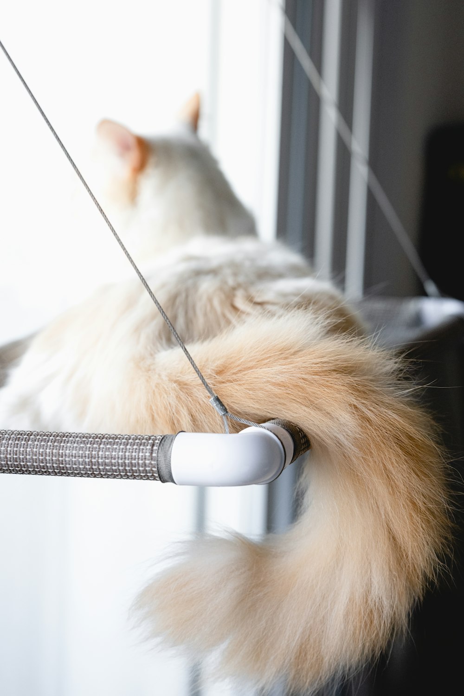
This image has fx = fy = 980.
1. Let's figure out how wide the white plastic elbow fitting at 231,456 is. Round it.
0.03 metres
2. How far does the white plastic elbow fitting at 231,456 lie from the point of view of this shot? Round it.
0.51 metres
